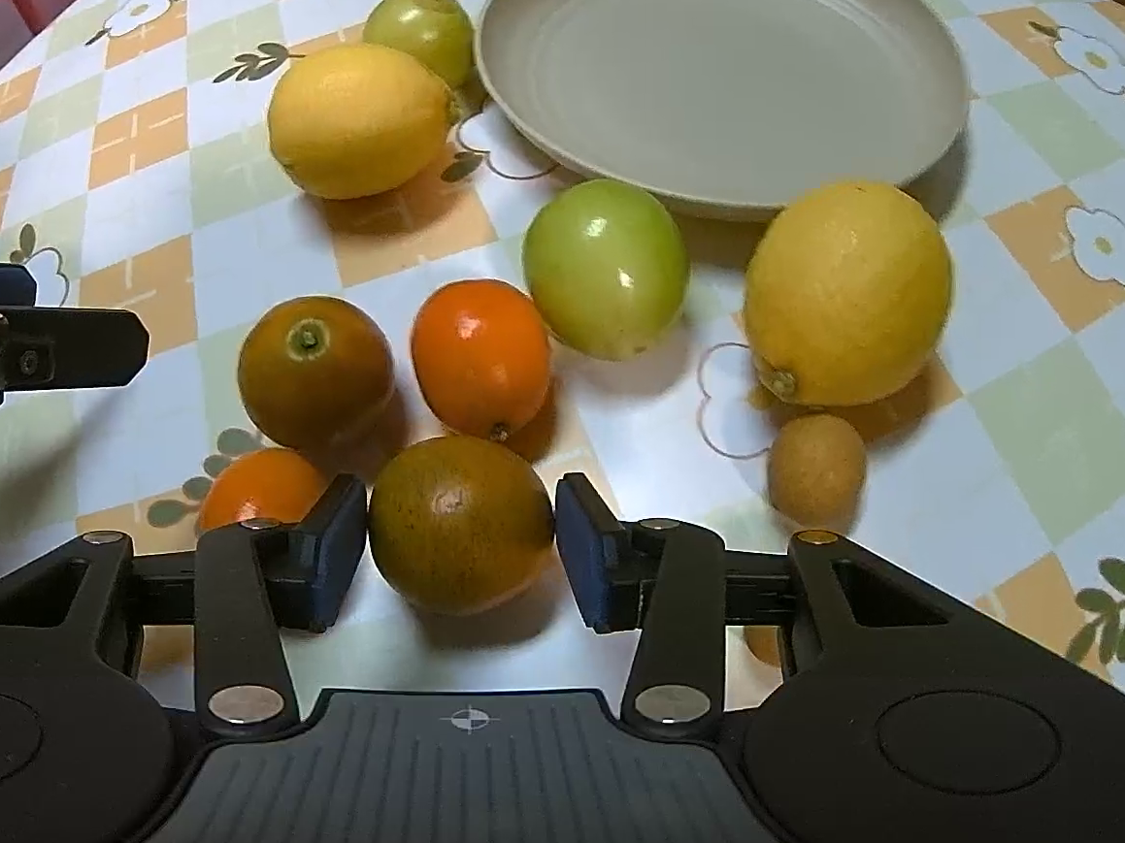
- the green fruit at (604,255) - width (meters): 0.04
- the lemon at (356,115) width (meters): 0.07
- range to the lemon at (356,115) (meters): 0.23
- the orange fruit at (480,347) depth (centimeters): 19
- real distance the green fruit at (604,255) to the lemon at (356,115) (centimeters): 10
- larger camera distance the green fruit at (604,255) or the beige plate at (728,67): beige plate
